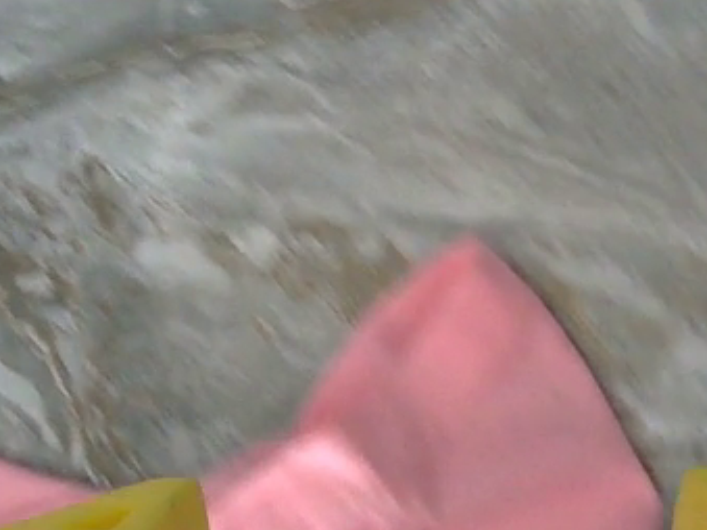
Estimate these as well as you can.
| 3D distance between the point at 119,34 and the point at 51,343 | 11.3 centimetres |
| the point at 395,272 z-depth | 24.2 centimetres |
| camera range to the point at 78,324 | 29.4 centimetres |
| depth separation the point at 420,403 to the point at 49,368 | 7.2 centimetres |
| greater camera distance (the point at 119,34, the point at 595,522) | the point at 119,34 |
| camera-to-point at 51,343 distance | 29.9 centimetres |
